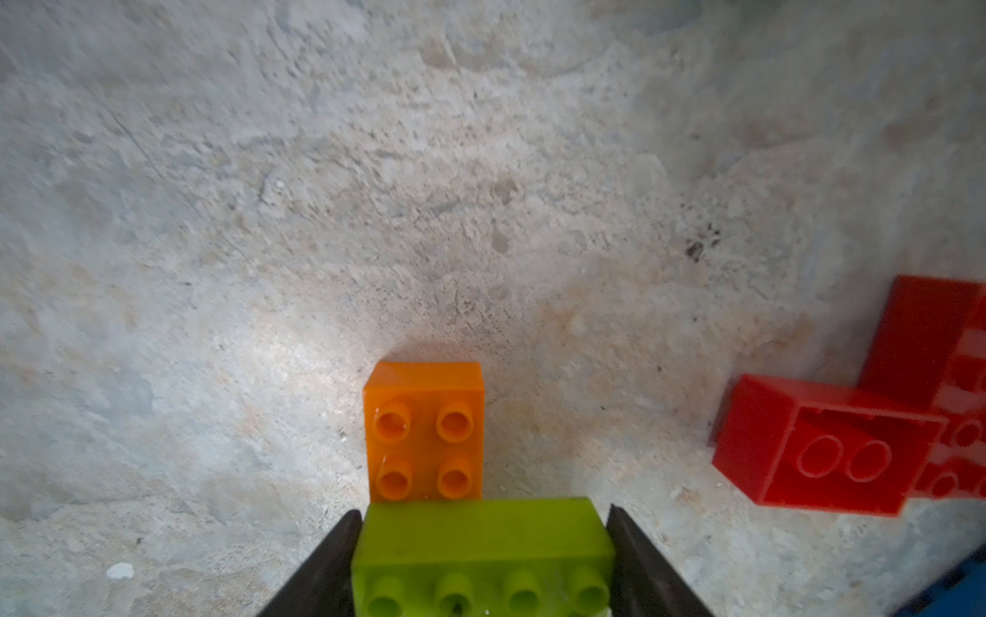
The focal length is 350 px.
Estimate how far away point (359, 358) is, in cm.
9.9
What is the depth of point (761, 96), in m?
0.086
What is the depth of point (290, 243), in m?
0.089
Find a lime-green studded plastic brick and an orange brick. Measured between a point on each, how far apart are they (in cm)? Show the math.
Lime-green studded plastic brick: at (447, 558), depth ≈ 7.4 cm
Orange brick: at (422, 399), depth ≈ 8.4 cm
Gap in the image plane ≈ 3.0 cm
Depth gap = 8.4 - 7.4 = 1.0 cm
Distance = √(gap in the image plane² + depth gap²) = √(3.0² + 1.0²) = 3.2 cm
